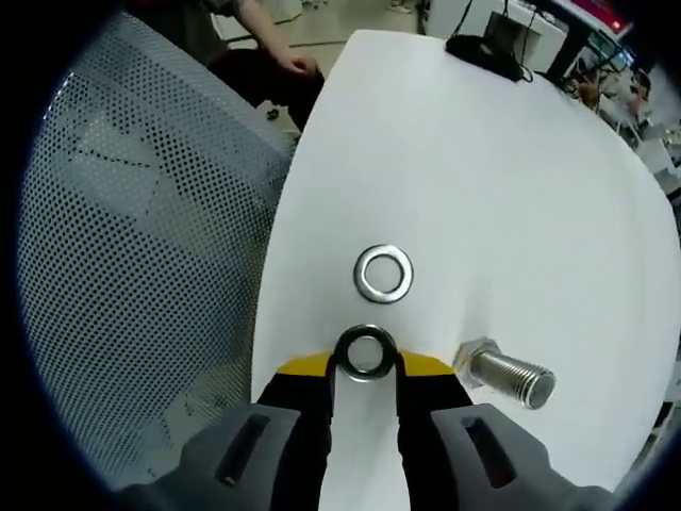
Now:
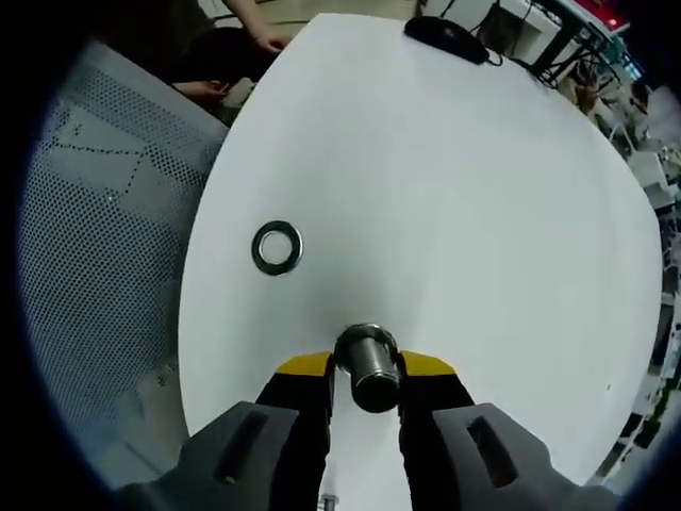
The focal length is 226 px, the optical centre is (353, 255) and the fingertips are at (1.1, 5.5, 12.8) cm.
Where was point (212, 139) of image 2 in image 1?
[277, 155]
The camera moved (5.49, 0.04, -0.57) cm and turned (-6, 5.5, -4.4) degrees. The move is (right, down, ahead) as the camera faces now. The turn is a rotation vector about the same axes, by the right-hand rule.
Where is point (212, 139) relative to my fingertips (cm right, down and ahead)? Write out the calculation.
Match in image 1: (277, 155)
Lens distortion: too large to triangulate
Estimated depth ≈ 15.4 cm
Right of the camera ≈ -12.7 cm
Down from the camera ≈ -10.5 cm
From the fingertips = (right, down, depth) - fingertips = (-12.7, -10.5, 15.4) - (1.1, 5.5, 12.8) = (-13.8, -16.0, 2.6) cm
If I closed now, would that point be between the fingertips? no
